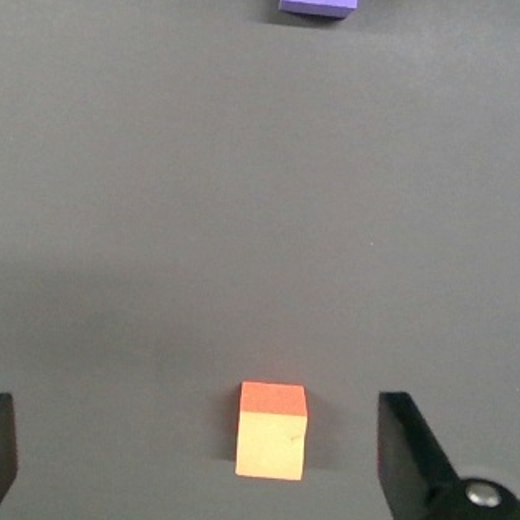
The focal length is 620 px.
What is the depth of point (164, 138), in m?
0.581
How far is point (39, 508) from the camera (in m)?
0.643
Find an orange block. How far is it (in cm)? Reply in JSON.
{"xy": [272, 408], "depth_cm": 56.3}
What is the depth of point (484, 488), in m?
0.104
